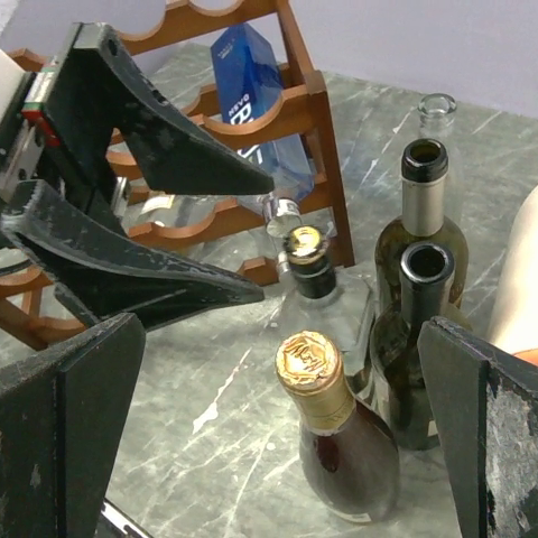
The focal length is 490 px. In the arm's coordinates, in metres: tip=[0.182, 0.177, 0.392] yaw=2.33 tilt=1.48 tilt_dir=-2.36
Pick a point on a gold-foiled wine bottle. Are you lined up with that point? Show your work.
Gold-foiled wine bottle: pixel (322, 392)
Spot straight below the gripper: (333, 444)
Error right in the image ~ 0.003 m
Error up in the image ~ 0.005 m
Image right, in the arm's axes = (cos(yaw), sin(yaw)) = (cos(2.33), sin(2.33)) = (-0.688, 0.725)
Image up, in the arm's axes = (-sin(yaw), cos(yaw)) = (-0.725, -0.688)
Move = error right * image right + error up * image up = 0.003 * (-0.688, 0.725) + 0.005 * (-0.725, -0.688) = (-0.006, -0.001) m
New position = tip + move = (0.182, 0.177) + (-0.006, -0.001) = (0.176, 0.176) m
Length of the move = sqrt((-0.006)**2 + (-0.001)**2) = 0.006 m
Lined up (within 0.02 m)? 0.006 < 0.02, so yes
